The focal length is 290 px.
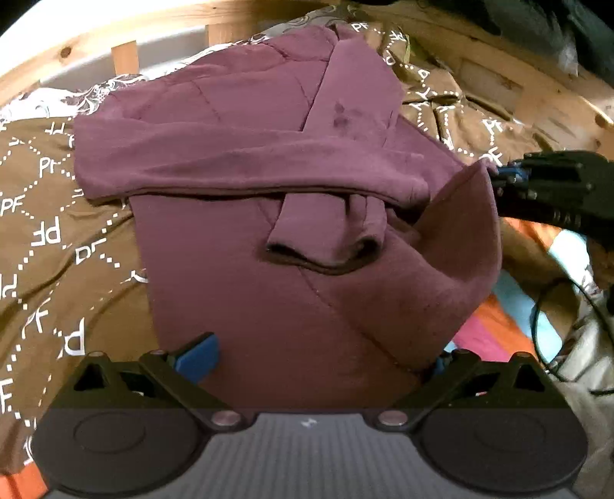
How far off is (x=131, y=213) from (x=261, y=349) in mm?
171

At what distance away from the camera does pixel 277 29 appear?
40.9 cm

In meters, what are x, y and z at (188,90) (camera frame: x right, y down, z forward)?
(-0.161, -0.227, 0.292)

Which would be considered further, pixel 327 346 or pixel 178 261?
pixel 178 261

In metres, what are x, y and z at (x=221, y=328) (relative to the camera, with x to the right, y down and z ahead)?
(-0.055, 0.038, 0.165)

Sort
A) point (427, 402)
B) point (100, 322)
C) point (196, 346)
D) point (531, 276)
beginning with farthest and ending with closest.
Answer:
1. point (531, 276)
2. point (100, 322)
3. point (196, 346)
4. point (427, 402)

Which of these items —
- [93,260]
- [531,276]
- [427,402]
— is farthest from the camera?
[531,276]

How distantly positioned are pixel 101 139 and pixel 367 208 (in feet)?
0.967

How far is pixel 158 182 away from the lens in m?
0.224

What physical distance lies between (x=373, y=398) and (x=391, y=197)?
0.172 metres

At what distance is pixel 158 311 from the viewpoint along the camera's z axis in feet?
0.541

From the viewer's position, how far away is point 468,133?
0.300m

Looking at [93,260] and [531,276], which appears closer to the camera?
[93,260]

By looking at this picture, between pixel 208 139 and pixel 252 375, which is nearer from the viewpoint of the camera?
pixel 252 375

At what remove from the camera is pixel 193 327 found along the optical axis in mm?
162

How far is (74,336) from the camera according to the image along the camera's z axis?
0.129 meters

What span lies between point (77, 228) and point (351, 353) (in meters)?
0.255

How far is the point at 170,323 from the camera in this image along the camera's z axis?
0.530 feet

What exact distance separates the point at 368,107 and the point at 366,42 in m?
0.167

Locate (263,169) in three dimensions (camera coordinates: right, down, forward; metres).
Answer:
(-0.046, -0.089, 0.249)

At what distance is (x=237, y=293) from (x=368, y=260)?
0.091 meters

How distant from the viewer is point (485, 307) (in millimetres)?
191

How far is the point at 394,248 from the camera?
0.627 ft
